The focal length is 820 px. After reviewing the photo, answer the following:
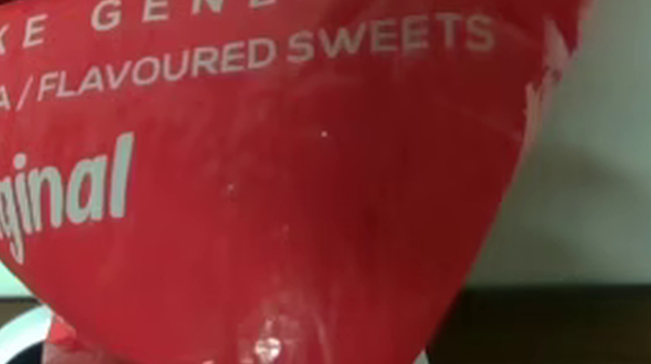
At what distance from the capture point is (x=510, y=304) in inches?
9.43

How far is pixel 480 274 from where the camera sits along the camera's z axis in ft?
0.786

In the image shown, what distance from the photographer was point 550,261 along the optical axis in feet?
0.761

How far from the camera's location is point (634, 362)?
226 mm

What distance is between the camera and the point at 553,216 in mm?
215
